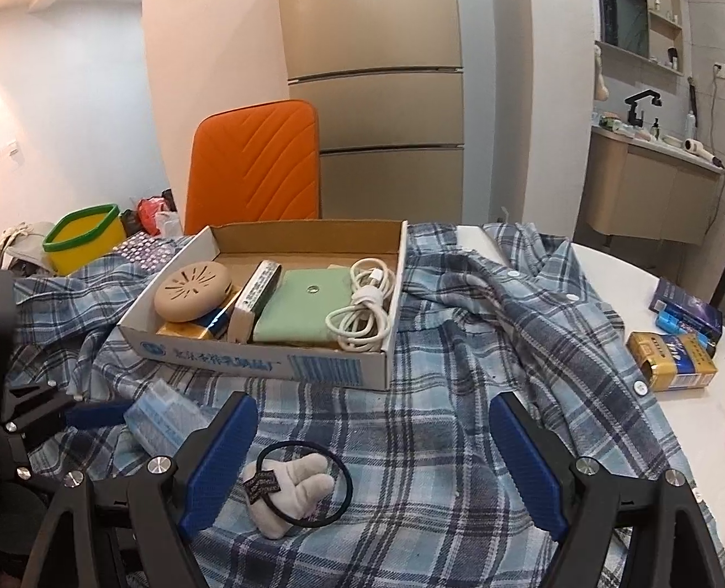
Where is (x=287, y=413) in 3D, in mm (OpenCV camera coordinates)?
(-51, 81, 217)

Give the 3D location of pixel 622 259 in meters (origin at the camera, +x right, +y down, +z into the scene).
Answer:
(1.523, -0.216, 1.558)

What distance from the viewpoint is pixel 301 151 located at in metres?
0.568

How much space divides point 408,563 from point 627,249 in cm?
210.3

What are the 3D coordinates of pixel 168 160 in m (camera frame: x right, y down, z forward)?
(-1.054, -0.727, 1.523)

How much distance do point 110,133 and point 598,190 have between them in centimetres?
351.5

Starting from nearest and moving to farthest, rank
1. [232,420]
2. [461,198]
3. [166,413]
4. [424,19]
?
[232,420] < [166,413] < [424,19] < [461,198]

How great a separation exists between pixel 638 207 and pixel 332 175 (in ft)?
3.913

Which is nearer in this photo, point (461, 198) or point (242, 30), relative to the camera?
point (461, 198)

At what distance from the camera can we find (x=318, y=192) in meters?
0.594

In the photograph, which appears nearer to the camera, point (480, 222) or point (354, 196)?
point (354, 196)

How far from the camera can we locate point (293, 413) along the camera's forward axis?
21.7 centimetres

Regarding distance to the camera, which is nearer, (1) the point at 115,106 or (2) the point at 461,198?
(2) the point at 461,198

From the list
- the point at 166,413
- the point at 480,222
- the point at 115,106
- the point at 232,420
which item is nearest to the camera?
the point at 232,420

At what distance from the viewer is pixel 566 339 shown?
0.198 metres

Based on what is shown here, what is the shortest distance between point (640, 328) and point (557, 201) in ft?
3.267

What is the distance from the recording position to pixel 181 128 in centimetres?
141.8

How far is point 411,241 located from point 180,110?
162.5 centimetres

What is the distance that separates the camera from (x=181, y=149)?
1482 mm

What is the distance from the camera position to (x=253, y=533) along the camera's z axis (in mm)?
142

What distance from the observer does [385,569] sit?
12.7 cm

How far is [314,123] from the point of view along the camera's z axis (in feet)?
1.825

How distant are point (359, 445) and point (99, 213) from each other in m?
0.529
